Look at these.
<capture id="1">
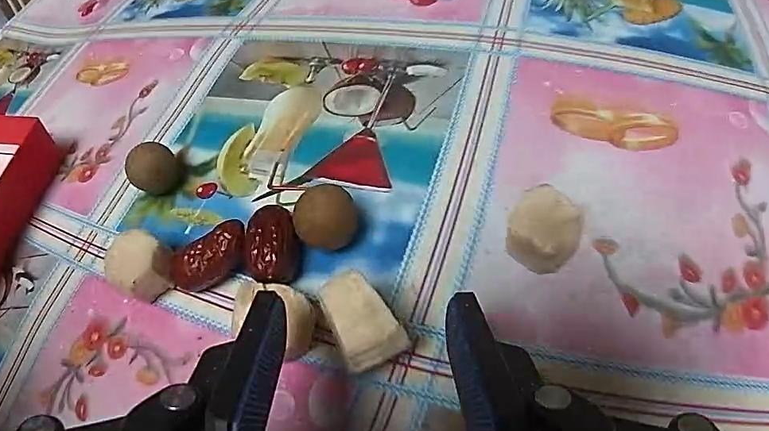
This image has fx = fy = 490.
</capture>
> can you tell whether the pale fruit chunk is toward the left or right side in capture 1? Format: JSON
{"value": "right"}
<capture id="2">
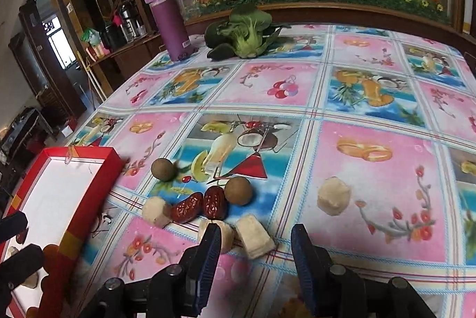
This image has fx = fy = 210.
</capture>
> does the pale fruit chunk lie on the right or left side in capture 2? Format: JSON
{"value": "right"}
